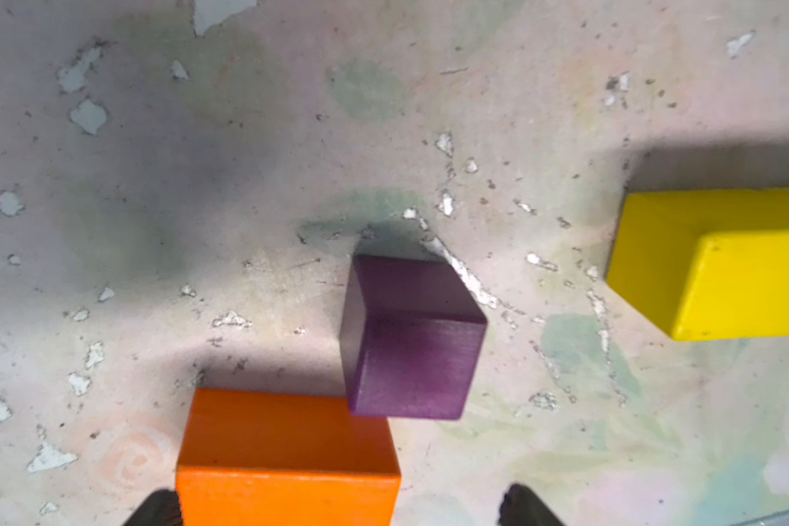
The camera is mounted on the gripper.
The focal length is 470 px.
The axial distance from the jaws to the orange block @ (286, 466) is 2 centimetres.
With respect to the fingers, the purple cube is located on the right.
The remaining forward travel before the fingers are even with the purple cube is 2 centimetres.
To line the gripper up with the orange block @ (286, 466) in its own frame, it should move 2 centimetres left and 2 centimetres down.
